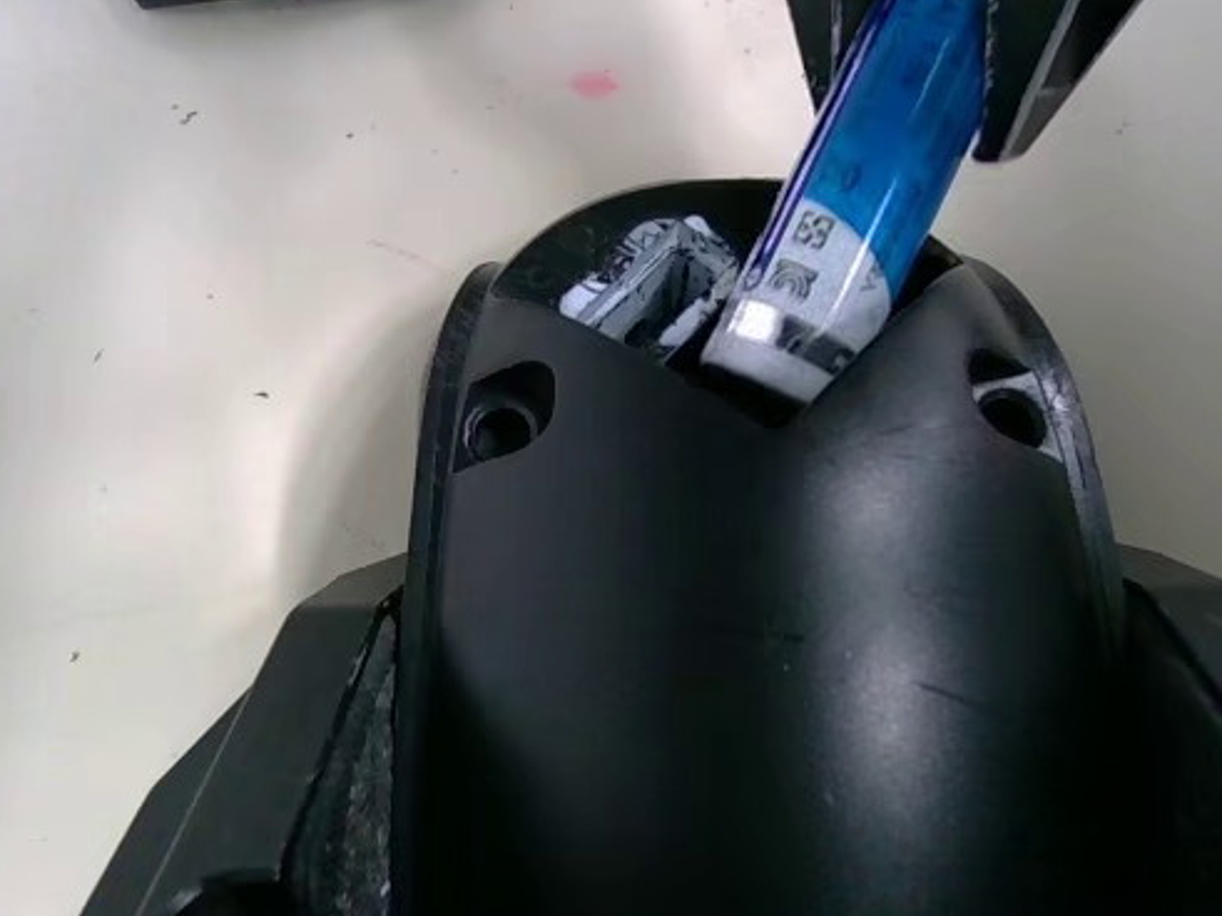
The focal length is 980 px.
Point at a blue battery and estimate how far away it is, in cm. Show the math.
Location: (830, 267)
Opposite edges: (824, 110), (954, 173)
Size in pixels = sqrt((954 - 824)^2 + (173 - 110)^2) = 144 px
True size ≈ 1.3 cm
Depth = focal length * true size / size in pixels = 980 * 1.3 / 144 = 8.8 cm
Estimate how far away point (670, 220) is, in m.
0.090
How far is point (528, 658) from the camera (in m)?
0.074
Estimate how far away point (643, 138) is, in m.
0.126
